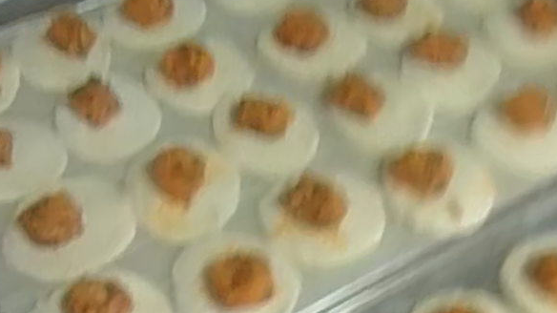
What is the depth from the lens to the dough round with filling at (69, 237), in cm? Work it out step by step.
Edge pixels: (4, 232), (136, 231)
Actual size across the line of sight ≈ 10.2 cm
Size in pixels = √((136 - 4)² + (232 - 231)²) = 132 px
Focal length ≈ 760 px
Distance from the camera = focal length × actual size / size in pixels = 760 × 10.2 / 132 = 58.7 cm
